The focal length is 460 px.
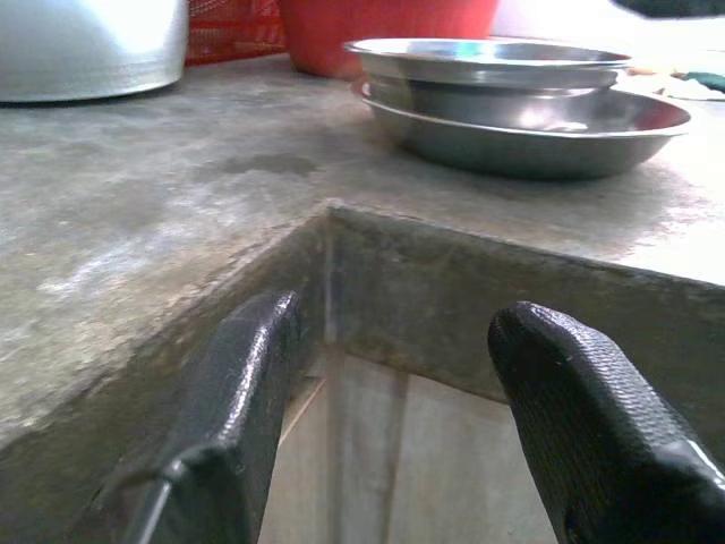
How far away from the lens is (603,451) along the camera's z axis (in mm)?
61

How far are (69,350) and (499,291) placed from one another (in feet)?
0.454

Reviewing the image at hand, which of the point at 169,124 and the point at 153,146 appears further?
the point at 169,124

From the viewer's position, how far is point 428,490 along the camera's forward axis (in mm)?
297

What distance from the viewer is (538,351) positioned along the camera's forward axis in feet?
0.268

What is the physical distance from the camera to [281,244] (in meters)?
0.162

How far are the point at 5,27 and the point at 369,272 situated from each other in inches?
11.24

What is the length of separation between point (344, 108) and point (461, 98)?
164 millimetres

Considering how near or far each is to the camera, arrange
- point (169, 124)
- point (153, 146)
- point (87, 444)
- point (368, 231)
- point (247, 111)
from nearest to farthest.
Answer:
point (87, 444), point (368, 231), point (153, 146), point (169, 124), point (247, 111)

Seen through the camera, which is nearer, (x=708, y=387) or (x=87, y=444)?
(x=87, y=444)

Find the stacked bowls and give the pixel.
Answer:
[510,102]

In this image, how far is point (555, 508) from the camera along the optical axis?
0.072m

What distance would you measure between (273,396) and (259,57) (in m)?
0.648

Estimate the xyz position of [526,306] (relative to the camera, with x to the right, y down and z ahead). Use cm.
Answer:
(3.3, 0.7, 9.6)

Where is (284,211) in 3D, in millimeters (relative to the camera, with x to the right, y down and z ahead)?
(-33, -24, 181)

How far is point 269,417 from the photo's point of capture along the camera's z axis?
7.5cm

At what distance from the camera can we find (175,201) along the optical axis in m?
0.187

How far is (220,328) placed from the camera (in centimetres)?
9.0
